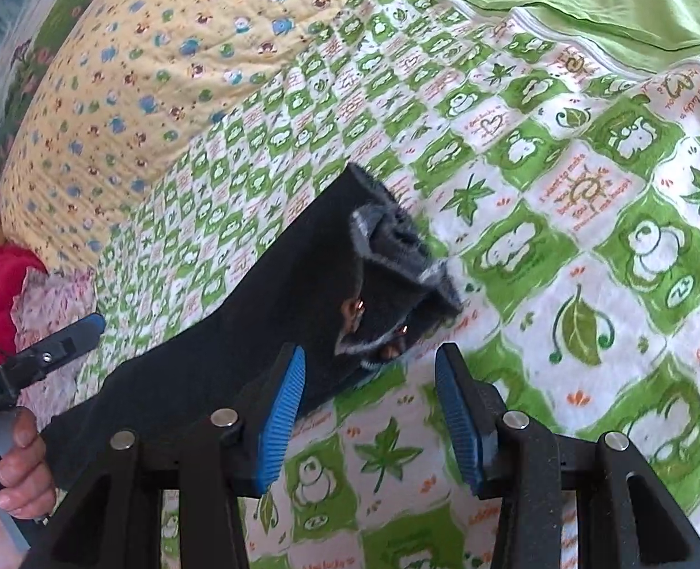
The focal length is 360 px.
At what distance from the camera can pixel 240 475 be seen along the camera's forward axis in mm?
66

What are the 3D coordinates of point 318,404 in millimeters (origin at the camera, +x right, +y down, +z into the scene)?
(-15, 57, 162)

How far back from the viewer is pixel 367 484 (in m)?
0.123

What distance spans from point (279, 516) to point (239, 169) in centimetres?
45.6

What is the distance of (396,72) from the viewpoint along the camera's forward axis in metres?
0.332

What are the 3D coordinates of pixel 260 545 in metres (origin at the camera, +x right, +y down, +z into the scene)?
(-0.046, 0.132, 0.139)

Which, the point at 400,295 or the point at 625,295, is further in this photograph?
the point at 400,295

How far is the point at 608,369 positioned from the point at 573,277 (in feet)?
0.120

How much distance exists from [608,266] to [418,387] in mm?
84

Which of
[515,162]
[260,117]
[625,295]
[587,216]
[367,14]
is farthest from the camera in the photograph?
[260,117]

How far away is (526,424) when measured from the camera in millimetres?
72

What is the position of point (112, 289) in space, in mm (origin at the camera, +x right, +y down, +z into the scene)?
(-499, 19, 624)

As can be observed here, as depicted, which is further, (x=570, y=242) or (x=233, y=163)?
(x=233, y=163)

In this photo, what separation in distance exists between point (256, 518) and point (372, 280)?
14.0 cm

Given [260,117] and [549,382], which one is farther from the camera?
[260,117]

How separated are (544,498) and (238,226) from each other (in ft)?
1.369

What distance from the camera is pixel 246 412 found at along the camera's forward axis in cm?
8.2

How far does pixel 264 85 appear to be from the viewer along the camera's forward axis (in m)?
0.511

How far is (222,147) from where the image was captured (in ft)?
1.670

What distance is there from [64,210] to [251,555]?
811 millimetres

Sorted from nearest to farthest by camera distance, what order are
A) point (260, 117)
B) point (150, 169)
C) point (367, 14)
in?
point (367, 14) < point (260, 117) < point (150, 169)

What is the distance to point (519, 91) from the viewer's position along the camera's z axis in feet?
0.627

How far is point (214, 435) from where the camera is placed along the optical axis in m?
0.072
